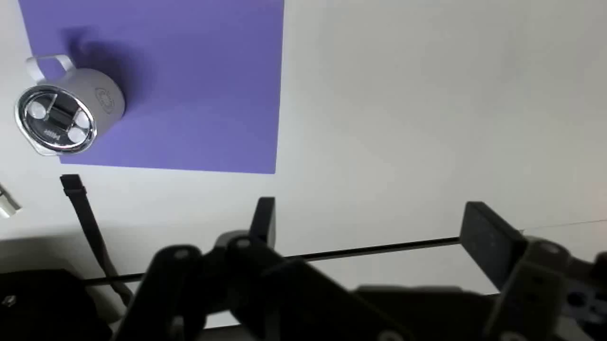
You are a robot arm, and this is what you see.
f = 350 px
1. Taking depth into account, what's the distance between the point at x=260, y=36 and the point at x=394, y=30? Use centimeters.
18.6cm
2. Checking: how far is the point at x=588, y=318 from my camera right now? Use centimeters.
11.4cm
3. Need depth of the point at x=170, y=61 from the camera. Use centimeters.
48.1cm
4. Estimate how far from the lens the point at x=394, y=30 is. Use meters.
0.485m
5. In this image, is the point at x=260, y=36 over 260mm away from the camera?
Yes
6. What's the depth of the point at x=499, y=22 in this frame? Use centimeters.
49.1cm
